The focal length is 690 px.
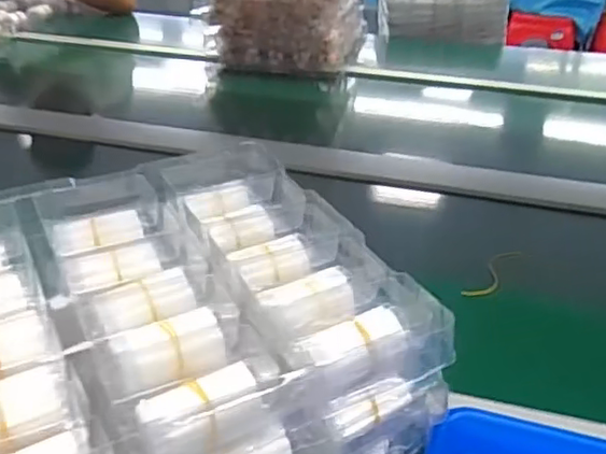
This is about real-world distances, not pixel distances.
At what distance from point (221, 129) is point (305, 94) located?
0.220 meters

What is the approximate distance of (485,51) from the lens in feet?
5.963

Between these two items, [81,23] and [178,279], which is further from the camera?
[81,23]

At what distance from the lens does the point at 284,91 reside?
149.2cm

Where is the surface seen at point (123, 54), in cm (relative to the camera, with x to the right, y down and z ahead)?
(-52.5, -50.5, 200.0)

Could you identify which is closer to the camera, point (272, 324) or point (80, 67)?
point (272, 324)

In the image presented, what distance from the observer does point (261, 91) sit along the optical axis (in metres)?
1.506

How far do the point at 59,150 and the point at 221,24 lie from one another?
3.237 feet

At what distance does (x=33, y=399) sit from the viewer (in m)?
0.379

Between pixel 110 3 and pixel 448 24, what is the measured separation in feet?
3.038

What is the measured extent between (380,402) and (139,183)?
26.4 centimetres

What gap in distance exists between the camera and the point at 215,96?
1.530 m

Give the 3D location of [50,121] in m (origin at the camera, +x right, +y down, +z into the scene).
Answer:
(-0.779, -0.327, 2.112)

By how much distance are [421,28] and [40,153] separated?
1.251m

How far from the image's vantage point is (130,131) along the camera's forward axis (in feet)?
7.362

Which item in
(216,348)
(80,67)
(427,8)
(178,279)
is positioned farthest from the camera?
(80,67)

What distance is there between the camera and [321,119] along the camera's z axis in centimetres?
149.8

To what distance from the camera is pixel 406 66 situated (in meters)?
1.827

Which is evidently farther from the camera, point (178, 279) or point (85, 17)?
point (85, 17)

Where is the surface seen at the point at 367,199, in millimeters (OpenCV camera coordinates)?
(112, -48, 1189)

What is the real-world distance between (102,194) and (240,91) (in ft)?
3.291

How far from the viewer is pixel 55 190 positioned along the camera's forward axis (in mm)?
532

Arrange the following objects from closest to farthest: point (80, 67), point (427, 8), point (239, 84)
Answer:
point (239, 84), point (427, 8), point (80, 67)
